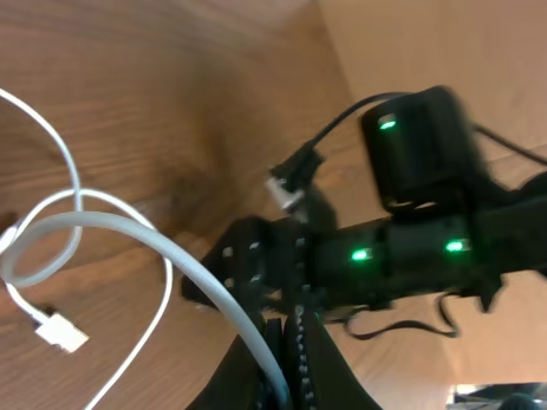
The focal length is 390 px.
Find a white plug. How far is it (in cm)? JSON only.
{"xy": [57, 331], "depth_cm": 23.5}
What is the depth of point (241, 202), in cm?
41.1
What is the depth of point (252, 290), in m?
0.249
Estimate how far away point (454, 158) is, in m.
0.231
